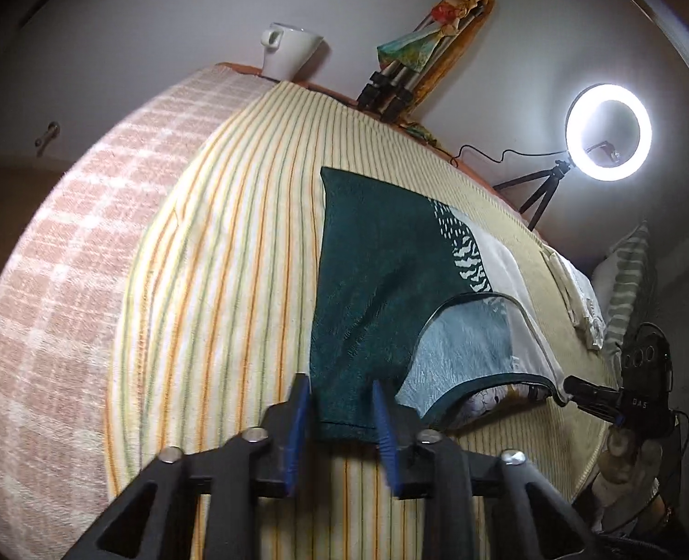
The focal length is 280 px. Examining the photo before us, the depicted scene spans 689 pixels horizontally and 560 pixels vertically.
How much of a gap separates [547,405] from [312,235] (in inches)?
11.75

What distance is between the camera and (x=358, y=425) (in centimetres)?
12.7

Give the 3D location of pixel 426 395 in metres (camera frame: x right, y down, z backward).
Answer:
(0.048, 0.066, -0.151)

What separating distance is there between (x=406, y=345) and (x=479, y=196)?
40.9 cm

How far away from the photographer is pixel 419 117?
487mm

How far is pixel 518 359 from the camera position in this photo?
204 mm

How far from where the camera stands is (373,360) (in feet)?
0.491

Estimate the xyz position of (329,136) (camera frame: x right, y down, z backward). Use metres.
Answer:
(-0.016, -0.167, -0.299)

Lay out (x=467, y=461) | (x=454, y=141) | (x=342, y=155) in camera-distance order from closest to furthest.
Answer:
(x=467, y=461) → (x=342, y=155) → (x=454, y=141)

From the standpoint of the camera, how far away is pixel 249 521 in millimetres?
41

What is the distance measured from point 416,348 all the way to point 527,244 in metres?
0.461

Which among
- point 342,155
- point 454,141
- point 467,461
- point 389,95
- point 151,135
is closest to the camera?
point 467,461

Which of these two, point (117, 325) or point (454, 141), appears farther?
point (454, 141)

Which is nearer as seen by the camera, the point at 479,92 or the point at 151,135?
the point at 151,135

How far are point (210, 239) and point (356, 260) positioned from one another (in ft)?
0.306

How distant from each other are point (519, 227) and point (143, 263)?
616 millimetres

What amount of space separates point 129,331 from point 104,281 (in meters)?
0.036

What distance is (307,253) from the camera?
7.13 inches

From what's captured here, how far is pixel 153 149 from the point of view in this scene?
0.570 ft

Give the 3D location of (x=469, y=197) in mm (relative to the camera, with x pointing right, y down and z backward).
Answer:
(204, -139, -422)

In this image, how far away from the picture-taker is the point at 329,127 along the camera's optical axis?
316 mm

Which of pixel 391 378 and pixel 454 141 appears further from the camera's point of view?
pixel 454 141

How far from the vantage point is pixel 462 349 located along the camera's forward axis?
0.181 m
